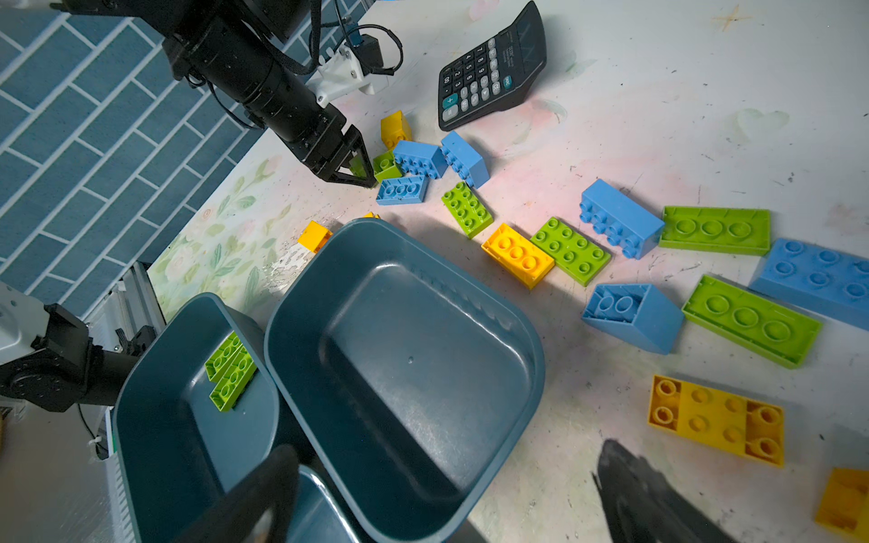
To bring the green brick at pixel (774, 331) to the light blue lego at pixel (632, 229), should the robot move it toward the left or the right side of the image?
left
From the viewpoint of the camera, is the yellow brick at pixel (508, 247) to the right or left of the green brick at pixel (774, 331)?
left
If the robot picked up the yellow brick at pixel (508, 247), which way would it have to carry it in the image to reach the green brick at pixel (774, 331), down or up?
down
